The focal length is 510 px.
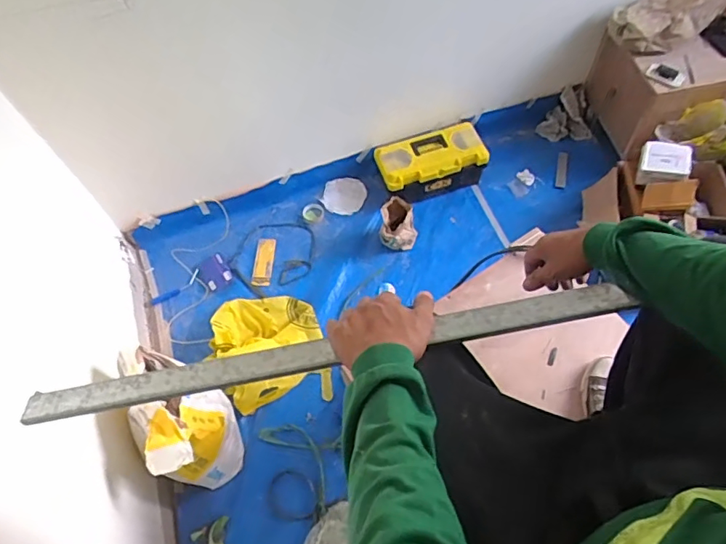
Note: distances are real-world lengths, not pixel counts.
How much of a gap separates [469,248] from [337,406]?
0.70 m

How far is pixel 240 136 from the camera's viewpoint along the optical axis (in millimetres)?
1714

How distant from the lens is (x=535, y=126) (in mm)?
1970

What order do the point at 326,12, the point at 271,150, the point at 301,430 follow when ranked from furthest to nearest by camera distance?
the point at 271,150, the point at 301,430, the point at 326,12

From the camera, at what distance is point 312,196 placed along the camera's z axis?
201.3 cm

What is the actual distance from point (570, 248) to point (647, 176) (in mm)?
1037

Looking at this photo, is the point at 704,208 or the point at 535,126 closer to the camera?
the point at 704,208

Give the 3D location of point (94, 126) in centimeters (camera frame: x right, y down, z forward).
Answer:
(-84.6, -46.0, 163.0)

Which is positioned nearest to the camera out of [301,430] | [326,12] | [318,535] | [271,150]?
[326,12]

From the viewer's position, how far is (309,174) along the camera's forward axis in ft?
6.39

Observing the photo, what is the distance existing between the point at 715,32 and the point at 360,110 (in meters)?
1.14

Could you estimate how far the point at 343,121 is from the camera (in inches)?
68.27

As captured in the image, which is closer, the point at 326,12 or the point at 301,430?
the point at 326,12

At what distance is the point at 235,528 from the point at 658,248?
138.1 centimetres

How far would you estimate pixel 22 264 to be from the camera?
5.163 ft

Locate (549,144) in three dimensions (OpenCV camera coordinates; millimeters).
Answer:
(713, -485, 1959)

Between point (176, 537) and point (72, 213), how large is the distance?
41.55 inches

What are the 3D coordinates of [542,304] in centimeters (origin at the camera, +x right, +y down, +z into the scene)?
(21.0, 3.8, 59.8)

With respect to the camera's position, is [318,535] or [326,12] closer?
[326,12]

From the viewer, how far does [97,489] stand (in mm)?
1203

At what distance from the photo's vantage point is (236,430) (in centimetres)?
158.8

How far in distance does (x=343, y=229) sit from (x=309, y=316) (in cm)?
37.8

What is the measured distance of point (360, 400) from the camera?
48.5 cm
